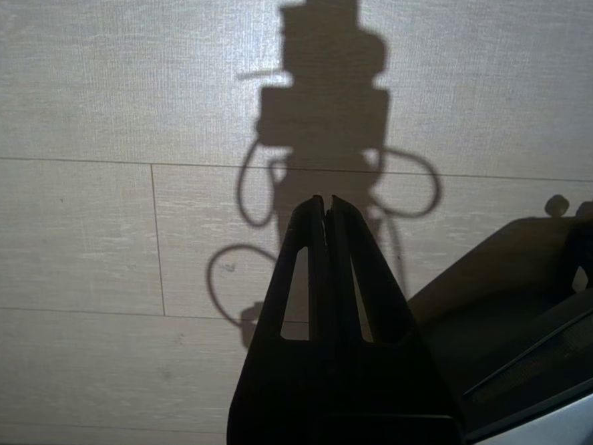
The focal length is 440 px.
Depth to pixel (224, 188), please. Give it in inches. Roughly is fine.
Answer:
Approx. 19 inches
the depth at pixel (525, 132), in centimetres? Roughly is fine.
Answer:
Approx. 46 centimetres
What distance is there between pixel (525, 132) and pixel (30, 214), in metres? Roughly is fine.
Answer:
Approx. 0.56 metres
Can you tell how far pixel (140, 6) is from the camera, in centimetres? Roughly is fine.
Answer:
Approx. 42 centimetres
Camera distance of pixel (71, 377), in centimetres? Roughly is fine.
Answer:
Approx. 58 centimetres
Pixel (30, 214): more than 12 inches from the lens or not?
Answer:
Yes
